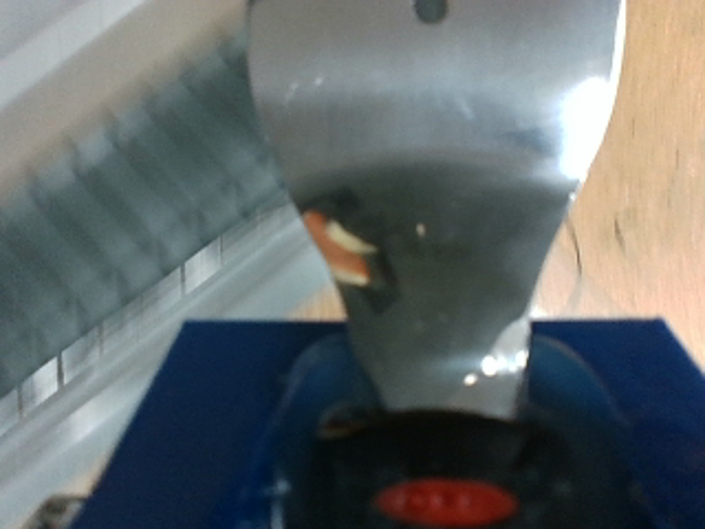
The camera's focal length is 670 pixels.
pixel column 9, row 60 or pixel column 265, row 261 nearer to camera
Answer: pixel column 9, row 60
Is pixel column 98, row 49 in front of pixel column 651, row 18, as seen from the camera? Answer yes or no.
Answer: yes
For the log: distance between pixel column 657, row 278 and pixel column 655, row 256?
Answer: 1.2 cm
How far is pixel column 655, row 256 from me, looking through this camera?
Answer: 36.9 cm
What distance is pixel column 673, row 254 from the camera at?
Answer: 36.9 cm
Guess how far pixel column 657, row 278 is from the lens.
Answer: 36.8 cm
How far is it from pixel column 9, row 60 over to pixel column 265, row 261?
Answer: 16.2 cm
